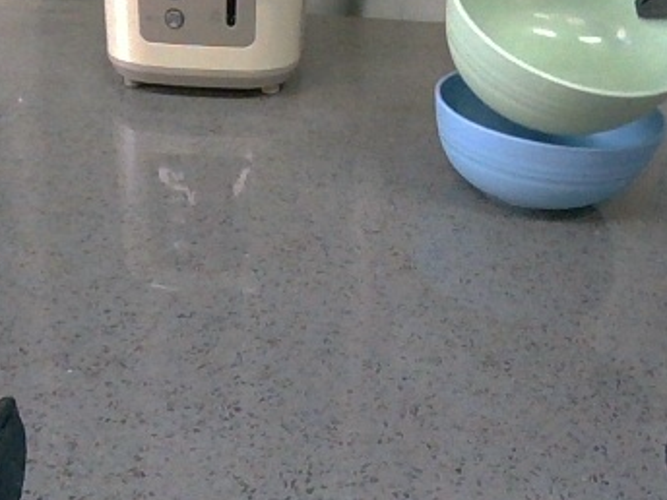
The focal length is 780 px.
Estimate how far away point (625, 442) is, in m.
0.300
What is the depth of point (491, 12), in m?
0.467
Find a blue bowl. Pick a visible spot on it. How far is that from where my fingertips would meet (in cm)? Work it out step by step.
Where the fingertips would meet: at (335, 428), depth ≈ 10.2 cm
Blue bowl: at (524, 167), depth ≈ 41.7 cm
Forward = object depth - fingertip depth = 41.7 - 10.2 = 31.5 cm
Right of the fingertips ≈ 13.0 cm
Down from the fingertips ≈ -7.4 cm
Total distance = √(forward² + right² + down²) = √(31.5² + 13.0² + (-7.4)²) = 34.9 cm
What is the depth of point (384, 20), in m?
0.803
